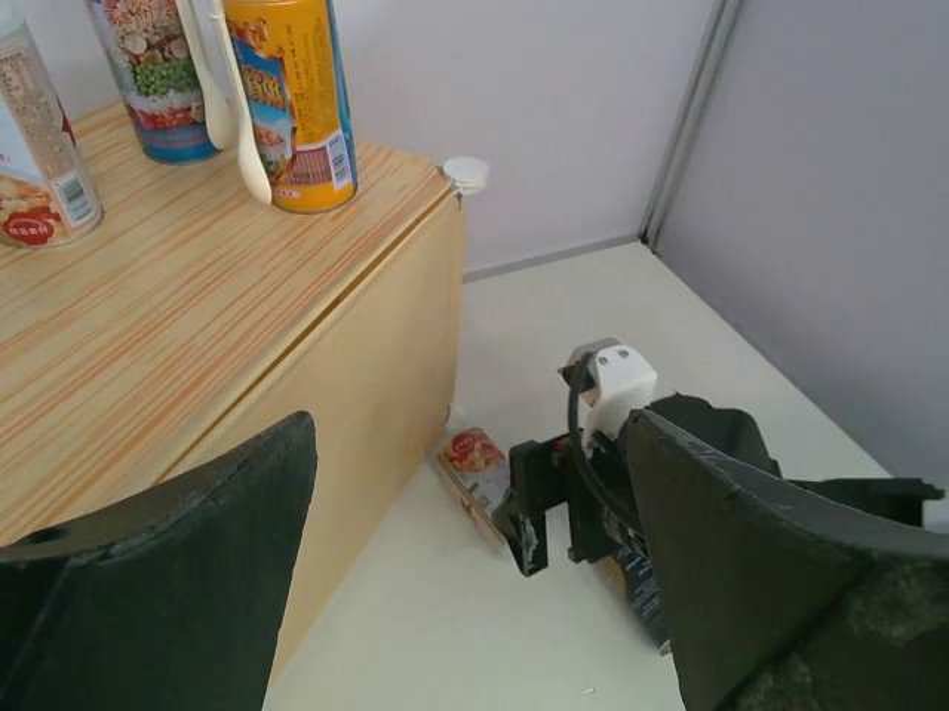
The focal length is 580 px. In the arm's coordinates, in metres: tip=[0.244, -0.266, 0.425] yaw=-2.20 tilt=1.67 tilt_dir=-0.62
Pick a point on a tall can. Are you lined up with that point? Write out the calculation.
Tall can: at (285, 40)
Where the gripper would land if it went straight down: (446, 591)
Gap right in the image ~ -0.106 m
Gap up in the image ~ 0.257 m
Image right, in the arm's axes = (cos(yaw), sin(yaw)) = (cos(-2.20), sin(-2.20)) = (-0.589, -0.808)
Image up, in the arm's axes = (-sin(yaw), cos(yaw)) = (0.808, -0.589)
Move = gap right * image right + gap up * image up = -0.106 * (-0.589, -0.808) + 0.257 * (0.808, -0.589) = (0.270, -0.066) m
Goal = tip + move = (0.244, -0.266) + (0.270, -0.066) = (0.514, -0.332) m
Length of the move = sqrt(0.270**2 + (-0.066)**2) = 0.278 m
Lined up (within 0.02 m)? 0.278 >= 0.02, so no
